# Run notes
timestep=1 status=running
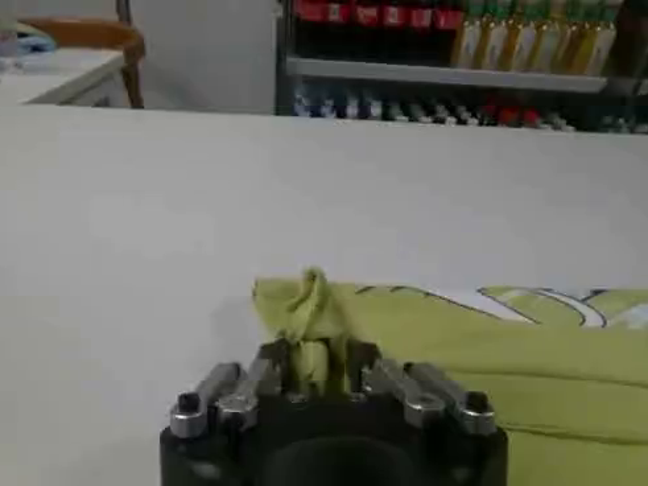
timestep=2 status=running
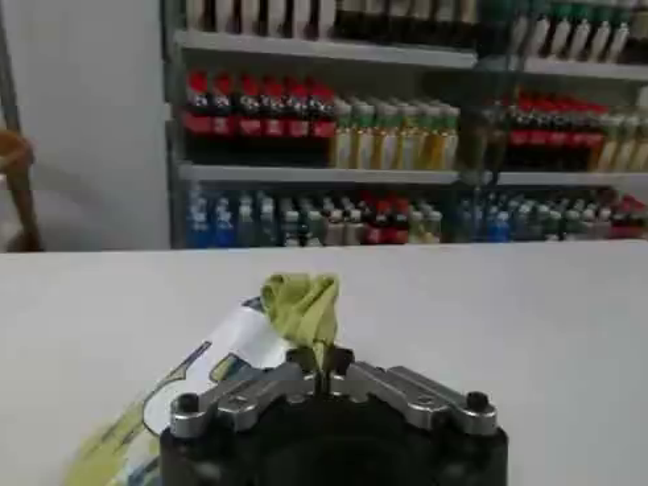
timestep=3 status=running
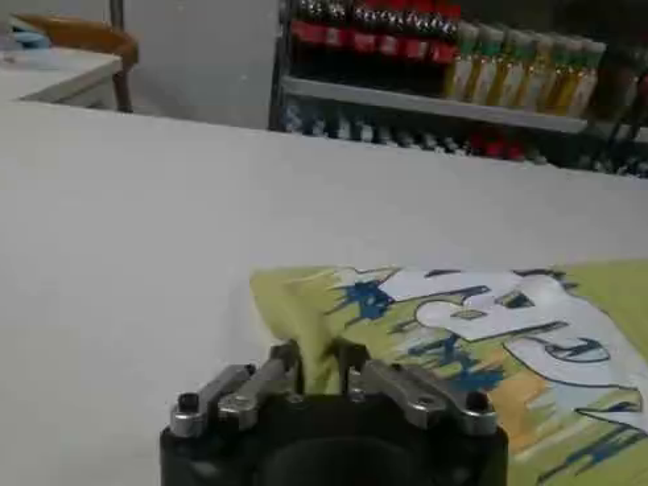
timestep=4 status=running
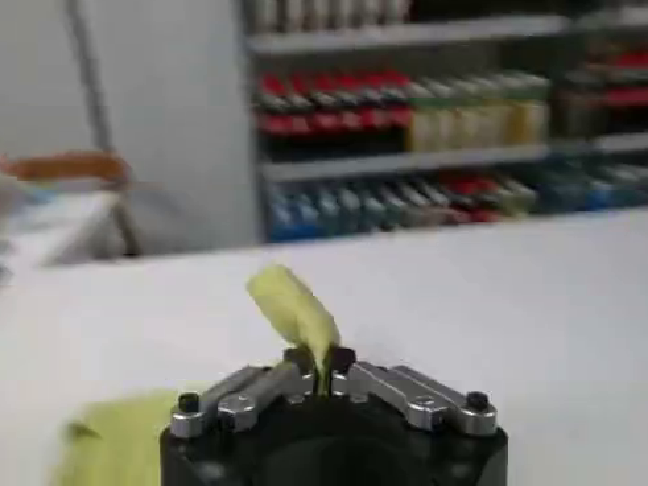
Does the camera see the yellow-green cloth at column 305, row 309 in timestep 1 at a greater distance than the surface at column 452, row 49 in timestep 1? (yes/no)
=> No.
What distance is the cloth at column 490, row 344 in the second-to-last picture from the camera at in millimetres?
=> It's 262 mm away.
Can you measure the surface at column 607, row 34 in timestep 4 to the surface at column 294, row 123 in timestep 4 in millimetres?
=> Straight line: 865 mm.
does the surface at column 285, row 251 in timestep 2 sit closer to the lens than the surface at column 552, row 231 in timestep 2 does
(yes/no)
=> Yes.
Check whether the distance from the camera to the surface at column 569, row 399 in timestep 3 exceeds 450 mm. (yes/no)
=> No.
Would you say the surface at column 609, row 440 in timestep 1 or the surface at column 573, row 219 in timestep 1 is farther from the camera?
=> The surface at column 573, row 219 in timestep 1 is further.
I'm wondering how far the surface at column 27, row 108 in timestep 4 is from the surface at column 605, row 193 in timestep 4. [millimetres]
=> It's about 2174 mm.
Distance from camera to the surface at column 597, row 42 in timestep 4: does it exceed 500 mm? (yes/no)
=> Yes.
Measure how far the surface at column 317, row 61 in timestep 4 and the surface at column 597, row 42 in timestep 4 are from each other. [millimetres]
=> Looks like 821 mm.
